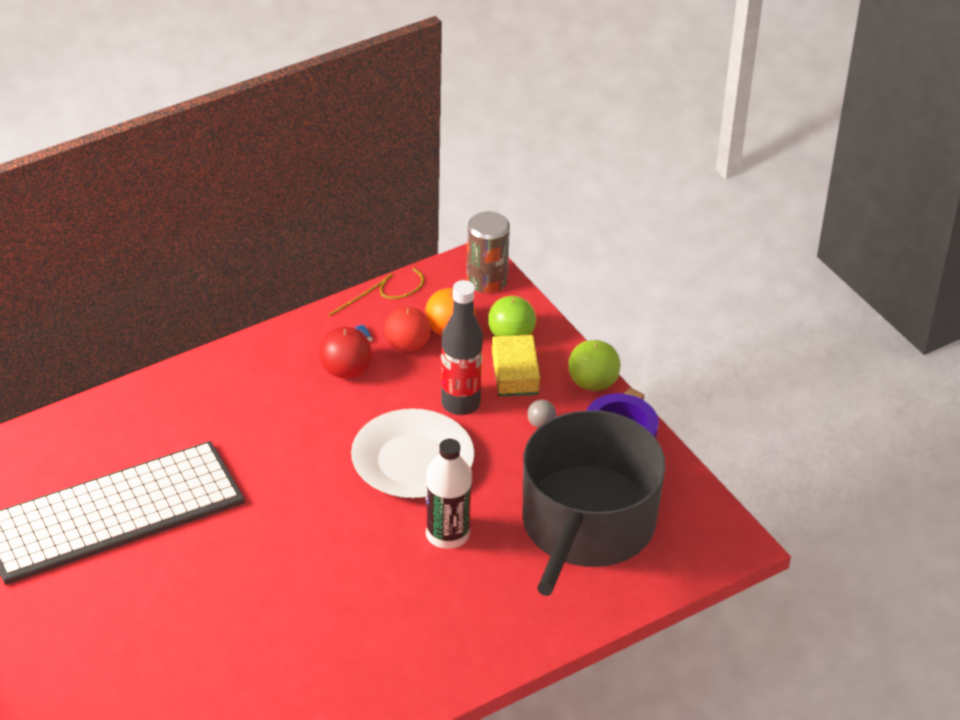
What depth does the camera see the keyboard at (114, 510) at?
Around 3.21 m
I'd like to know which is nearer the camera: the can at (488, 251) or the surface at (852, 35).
The can at (488, 251)
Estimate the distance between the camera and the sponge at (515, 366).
Around 3.41 m
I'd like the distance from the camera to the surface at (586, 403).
Around 3.41 m
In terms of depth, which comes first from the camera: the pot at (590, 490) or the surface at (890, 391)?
The pot at (590, 490)
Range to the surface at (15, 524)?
Around 3.19 m
